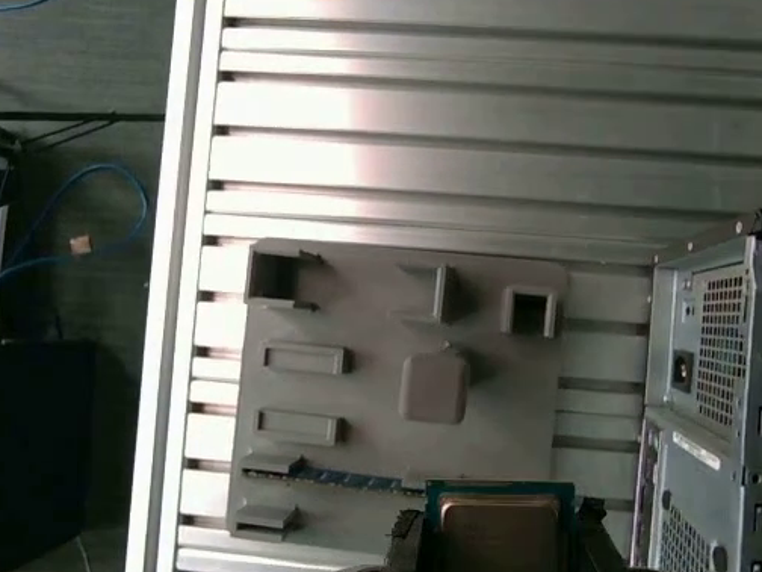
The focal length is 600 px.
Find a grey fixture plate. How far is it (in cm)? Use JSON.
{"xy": [405, 383], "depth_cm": 26.9}
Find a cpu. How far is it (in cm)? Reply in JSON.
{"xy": [498, 551], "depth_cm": 14.8}
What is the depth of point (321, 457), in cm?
40.9
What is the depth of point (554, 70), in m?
0.41
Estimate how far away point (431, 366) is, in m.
0.27
